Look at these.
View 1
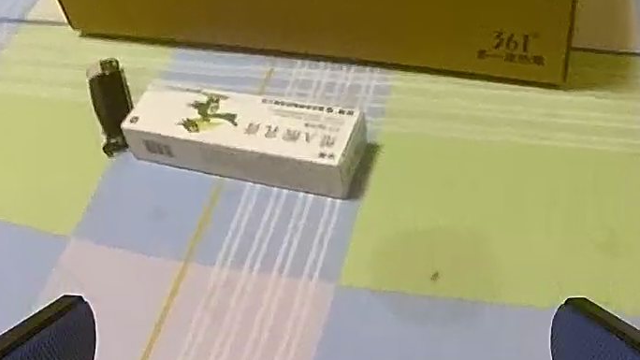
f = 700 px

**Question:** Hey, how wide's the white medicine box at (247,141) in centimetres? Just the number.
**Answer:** 4.5

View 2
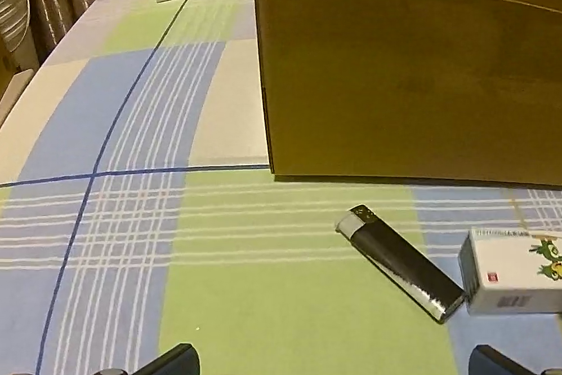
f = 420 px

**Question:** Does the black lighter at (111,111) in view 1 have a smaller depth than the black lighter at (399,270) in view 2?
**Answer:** nope

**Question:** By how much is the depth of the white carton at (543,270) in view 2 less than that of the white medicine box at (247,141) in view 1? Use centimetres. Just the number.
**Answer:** 15.2

